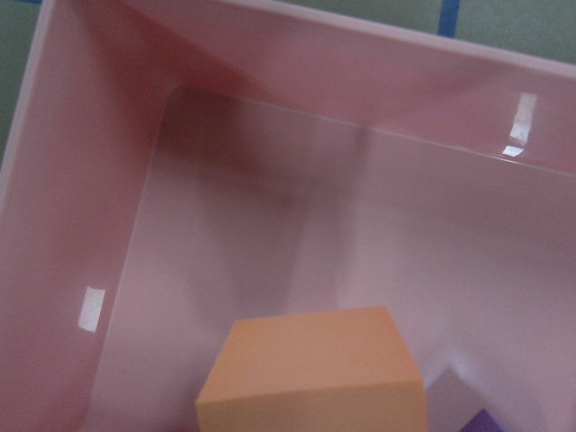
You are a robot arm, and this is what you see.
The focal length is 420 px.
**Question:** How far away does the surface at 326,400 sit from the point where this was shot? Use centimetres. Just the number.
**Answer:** 10.0

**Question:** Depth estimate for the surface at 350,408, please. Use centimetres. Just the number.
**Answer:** 9.9

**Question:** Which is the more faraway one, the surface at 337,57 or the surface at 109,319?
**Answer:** surface at 109,319

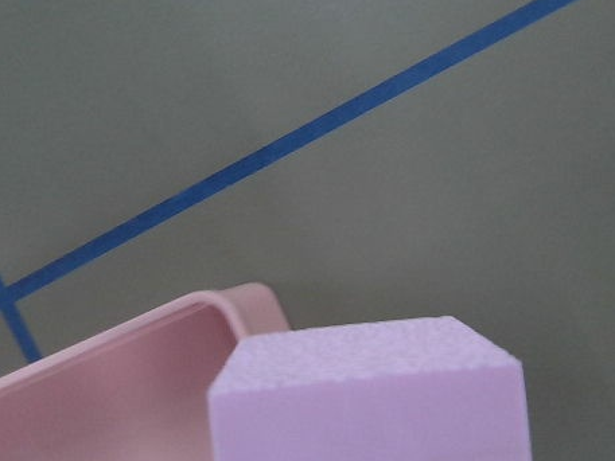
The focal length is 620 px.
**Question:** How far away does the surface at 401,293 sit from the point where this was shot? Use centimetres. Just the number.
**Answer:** 33.3

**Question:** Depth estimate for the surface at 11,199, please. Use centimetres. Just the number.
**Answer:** 36.2

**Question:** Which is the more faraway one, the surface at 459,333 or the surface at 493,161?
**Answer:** surface at 493,161

